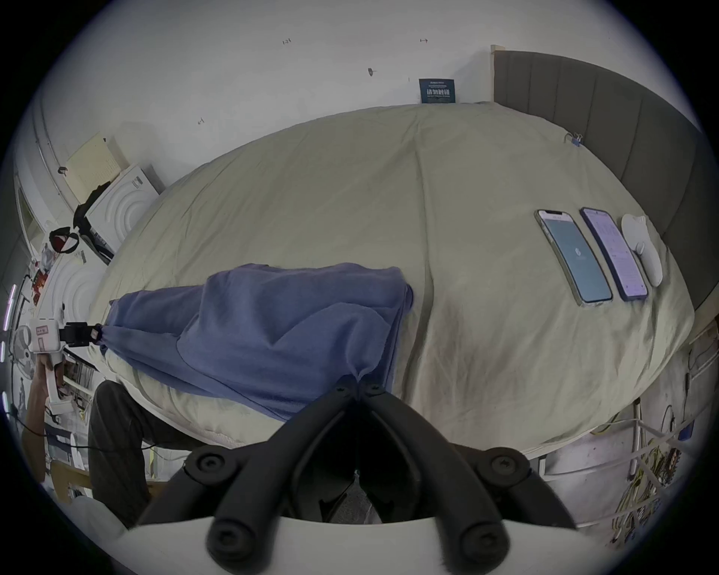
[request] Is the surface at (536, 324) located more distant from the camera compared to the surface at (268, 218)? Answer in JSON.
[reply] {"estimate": false}
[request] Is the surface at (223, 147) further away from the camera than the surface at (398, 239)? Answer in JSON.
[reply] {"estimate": true}
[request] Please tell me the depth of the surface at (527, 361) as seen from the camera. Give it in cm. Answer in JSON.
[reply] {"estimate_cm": 13.4}
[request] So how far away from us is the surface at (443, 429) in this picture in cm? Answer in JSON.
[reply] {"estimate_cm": 12.6}
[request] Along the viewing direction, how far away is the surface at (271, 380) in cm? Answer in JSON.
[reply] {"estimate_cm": 14.4}
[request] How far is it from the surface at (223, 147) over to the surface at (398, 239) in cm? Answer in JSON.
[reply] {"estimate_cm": 136.3}
